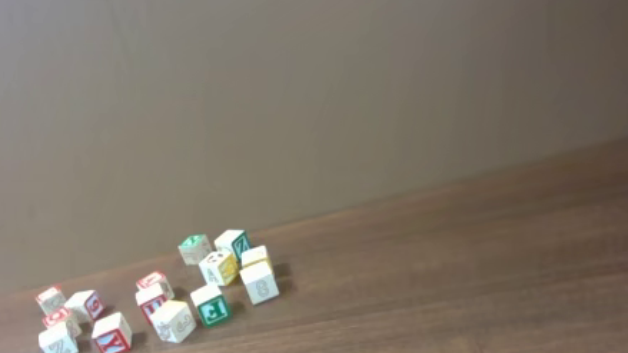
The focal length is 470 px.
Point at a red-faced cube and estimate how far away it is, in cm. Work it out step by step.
Location: (110, 329)
Opposite edges: (96, 343), (130, 327)
Apparent span = √((130 - 96)² + (343 - 327)²) = 38 px
True span ≈ 3.7 cm
Distance = focal length × true span / apparent span = 470 × 3.7 / 38 = 45.8 cm
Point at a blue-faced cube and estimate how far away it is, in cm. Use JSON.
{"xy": [196, 247], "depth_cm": 60.8}
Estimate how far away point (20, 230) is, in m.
0.699
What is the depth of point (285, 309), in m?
0.462
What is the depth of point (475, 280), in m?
0.406
